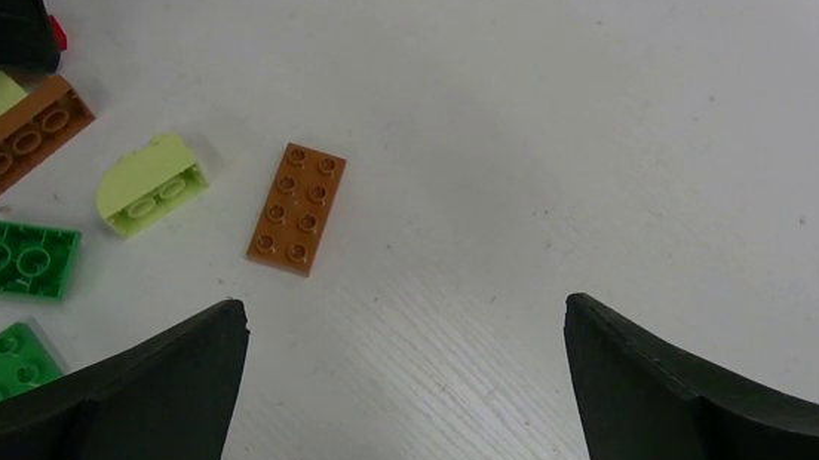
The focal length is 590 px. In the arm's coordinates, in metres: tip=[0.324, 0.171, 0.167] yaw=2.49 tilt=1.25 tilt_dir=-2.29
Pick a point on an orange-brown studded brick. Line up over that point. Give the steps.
Orange-brown studded brick: at (293, 221)
Where the gripper would land: (361, 382)
Gap right in the picture: about -0.038 m
Gap up in the picture: about 0.076 m
Picture right, in the arm's axes = (cos(yaw), sin(yaw)) = (cos(2.49), sin(2.49)) = (-0.795, 0.606)
Picture up, in the arm's axes = (-sin(yaw), cos(yaw)) = (-0.606, -0.795)
Move = gap right * picture right + gap up * picture up = -0.038 * (-0.795, 0.606) + 0.076 * (-0.606, -0.795) = (-0.016, -0.083) m
Goal = tip + move = (0.324, 0.171) + (-0.016, -0.083) = (0.308, 0.088) m
Distance to move = sqrt((-0.016)^2 + (-0.083)^2) = 0.085 m
Lined up to begin with (within 0.02 m)? 0.085 >= 0.02, so no
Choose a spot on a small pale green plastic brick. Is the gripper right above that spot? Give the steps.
Small pale green plastic brick: at (158, 178)
Where the gripper would land: (361, 382)
Gap right in the picture: about -0.096 m
Gap up in the picture: about 0.084 m
Picture right, in the arm's axes = (cos(yaw), sin(yaw)) = (cos(2.49), sin(2.49)) = (-0.795, 0.606)
Picture up, in the arm's axes = (-sin(yaw), cos(yaw)) = (-0.606, -0.795)
Move = gap right * picture right + gap up * picture up = -0.096 * (-0.795, 0.606) + 0.084 * (-0.606, -0.795) = (0.025, -0.125) m
Goal = tip + move = (0.324, 0.171) + (0.025, -0.125) = (0.349, 0.046) m
Distance to move = sqrt(0.025^2 + (-0.125)^2) = 0.127 m
Lined up (within 0.02 m)? 0.127 >= 0.02, so no
